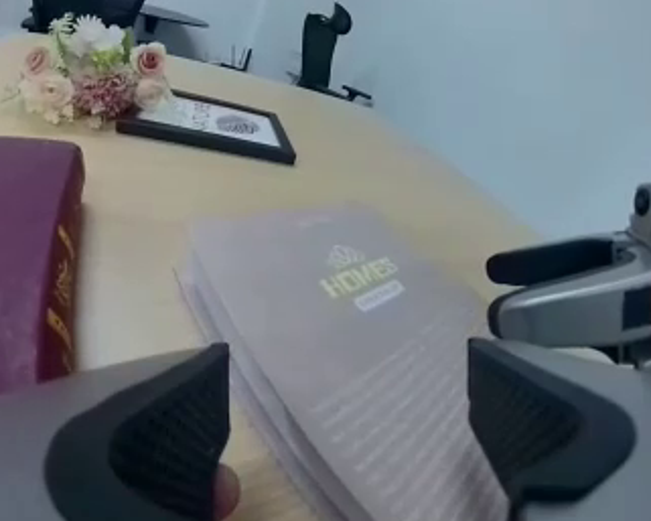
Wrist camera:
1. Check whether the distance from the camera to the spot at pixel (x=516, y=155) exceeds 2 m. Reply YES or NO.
NO
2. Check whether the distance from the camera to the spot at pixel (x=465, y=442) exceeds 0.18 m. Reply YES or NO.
NO
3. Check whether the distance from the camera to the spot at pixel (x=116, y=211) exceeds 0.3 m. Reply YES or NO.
NO
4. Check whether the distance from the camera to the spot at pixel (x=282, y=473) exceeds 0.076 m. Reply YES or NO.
YES
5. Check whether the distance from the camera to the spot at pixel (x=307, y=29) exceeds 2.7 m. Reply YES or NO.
NO
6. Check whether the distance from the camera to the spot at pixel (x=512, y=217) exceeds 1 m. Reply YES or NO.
NO
